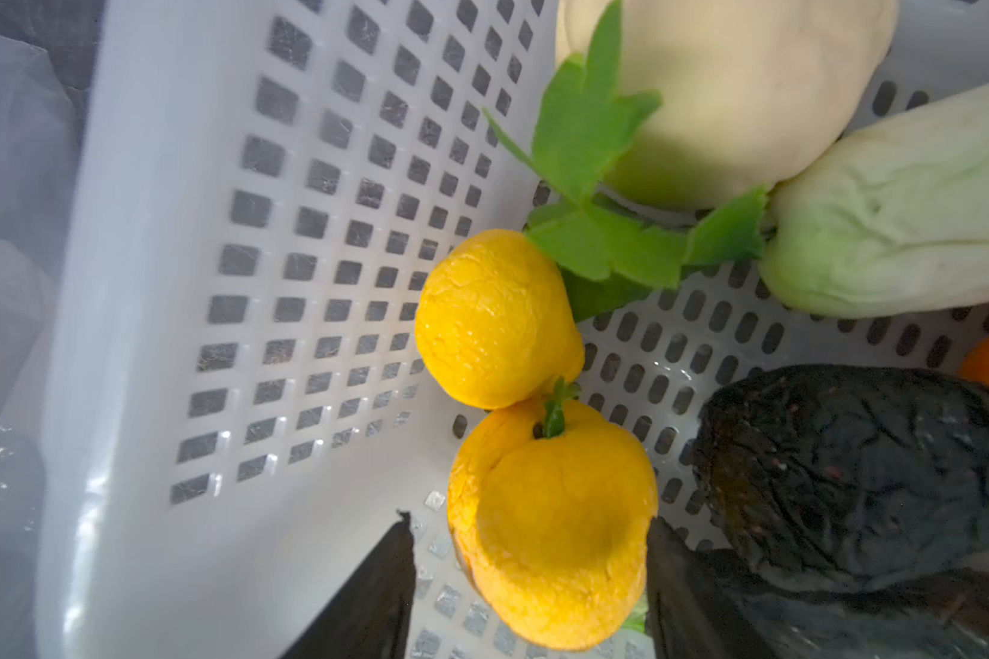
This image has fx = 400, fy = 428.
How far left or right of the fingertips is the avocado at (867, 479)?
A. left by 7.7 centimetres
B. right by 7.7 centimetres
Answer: B
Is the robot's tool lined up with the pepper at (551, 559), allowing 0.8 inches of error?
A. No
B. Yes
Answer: B
